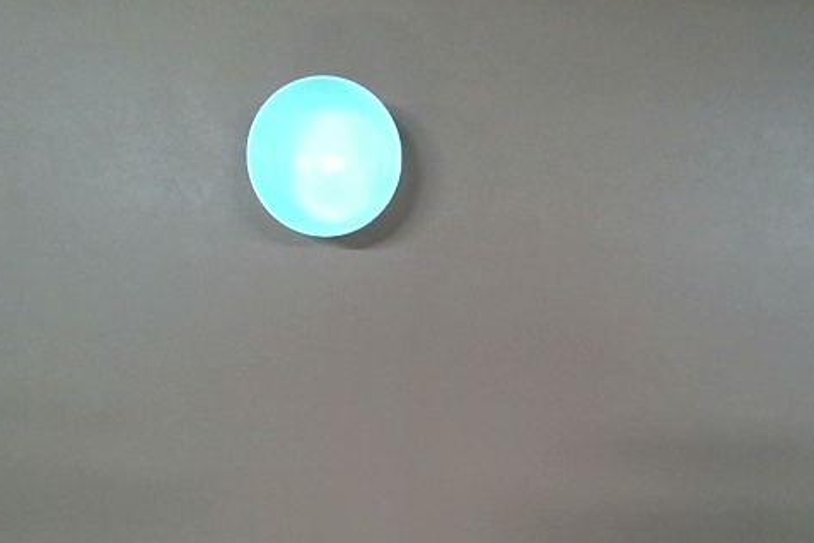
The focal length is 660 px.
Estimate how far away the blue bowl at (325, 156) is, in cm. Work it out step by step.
Physical span ~ 12.2 cm
Edge pixels: (325, 75), (325, 238)
Apparent span = 238 - 75 = 163 px
Distance = focal length * physical span / apparent span = 660 * 12.2 / 163 = 49.4 cm
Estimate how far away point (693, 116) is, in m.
0.533
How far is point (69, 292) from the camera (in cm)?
56.7
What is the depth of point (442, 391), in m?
0.572
